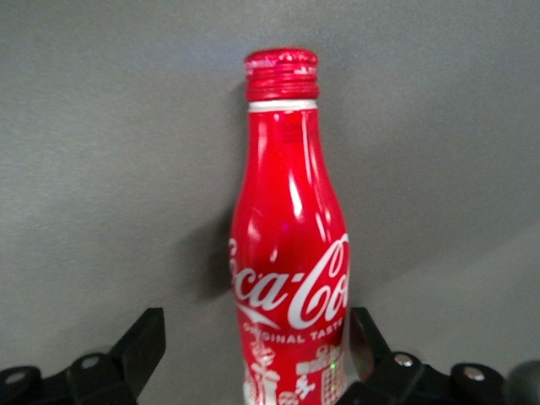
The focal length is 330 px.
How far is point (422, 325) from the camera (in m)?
0.183
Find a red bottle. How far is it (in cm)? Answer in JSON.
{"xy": [291, 245], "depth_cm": 11.9}
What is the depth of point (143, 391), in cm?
17.3
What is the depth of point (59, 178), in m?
0.139
